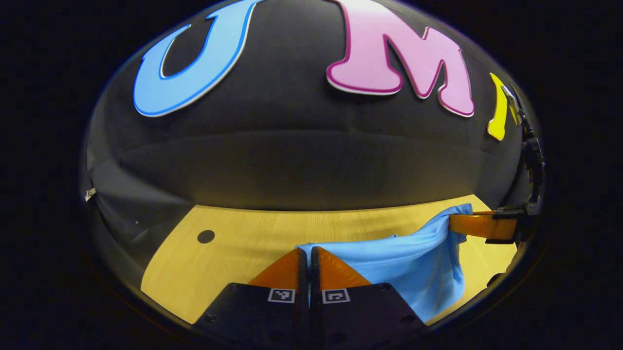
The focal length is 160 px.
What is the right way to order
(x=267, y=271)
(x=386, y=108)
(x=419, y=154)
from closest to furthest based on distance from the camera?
(x=267, y=271)
(x=386, y=108)
(x=419, y=154)

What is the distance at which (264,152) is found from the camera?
0.25 metres

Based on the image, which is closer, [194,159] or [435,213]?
[194,159]

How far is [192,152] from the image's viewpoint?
0.24m

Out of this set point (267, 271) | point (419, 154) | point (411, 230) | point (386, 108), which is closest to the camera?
point (267, 271)

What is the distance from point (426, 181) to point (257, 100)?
15.10 inches

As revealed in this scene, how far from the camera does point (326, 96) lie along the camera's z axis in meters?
0.18

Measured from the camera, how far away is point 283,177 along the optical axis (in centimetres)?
28.7

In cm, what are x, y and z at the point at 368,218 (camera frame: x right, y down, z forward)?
(15.9, 12.4, 39.2)

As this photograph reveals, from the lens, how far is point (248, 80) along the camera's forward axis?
16.4 cm

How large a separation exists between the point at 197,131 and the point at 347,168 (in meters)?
0.28

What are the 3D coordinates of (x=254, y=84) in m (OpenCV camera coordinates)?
(-0.077, -0.146, 0.169)

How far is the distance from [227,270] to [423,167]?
1.579ft

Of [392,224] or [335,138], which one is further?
[392,224]

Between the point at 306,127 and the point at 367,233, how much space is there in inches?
12.07

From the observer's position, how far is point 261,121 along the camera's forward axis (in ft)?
0.68

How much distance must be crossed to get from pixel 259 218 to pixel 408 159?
0.40 m

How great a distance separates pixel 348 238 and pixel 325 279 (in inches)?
11.07

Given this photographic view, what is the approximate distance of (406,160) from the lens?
25.4 centimetres

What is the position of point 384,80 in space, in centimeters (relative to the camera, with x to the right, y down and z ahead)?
(10.4, -15.6, 16.0)

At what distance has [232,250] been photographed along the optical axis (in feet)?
0.98

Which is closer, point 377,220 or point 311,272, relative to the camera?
point 311,272

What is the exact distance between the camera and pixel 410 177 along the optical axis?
0.28 m
